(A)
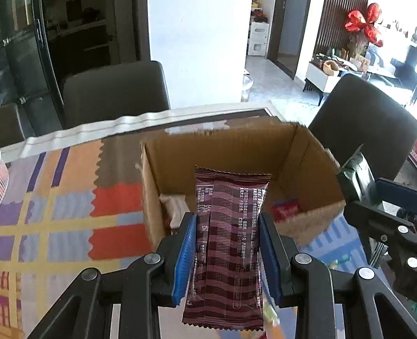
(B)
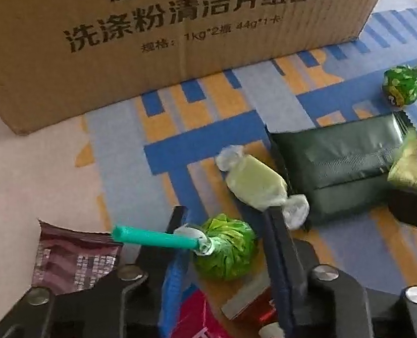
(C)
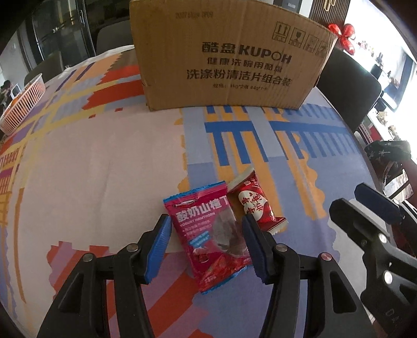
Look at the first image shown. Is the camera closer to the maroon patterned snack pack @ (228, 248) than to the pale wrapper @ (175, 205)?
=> yes
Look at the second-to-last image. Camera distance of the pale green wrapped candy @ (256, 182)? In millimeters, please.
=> 130
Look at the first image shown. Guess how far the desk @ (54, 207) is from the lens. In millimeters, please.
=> 368
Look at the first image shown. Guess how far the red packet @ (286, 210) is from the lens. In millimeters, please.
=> 331
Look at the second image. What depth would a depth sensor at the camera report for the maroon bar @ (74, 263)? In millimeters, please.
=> 116
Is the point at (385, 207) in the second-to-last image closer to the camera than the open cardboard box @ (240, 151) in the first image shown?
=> yes
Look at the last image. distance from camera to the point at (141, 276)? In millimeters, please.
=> 60
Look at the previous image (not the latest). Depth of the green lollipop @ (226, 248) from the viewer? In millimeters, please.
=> 107
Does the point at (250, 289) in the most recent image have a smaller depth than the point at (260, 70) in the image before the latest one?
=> yes
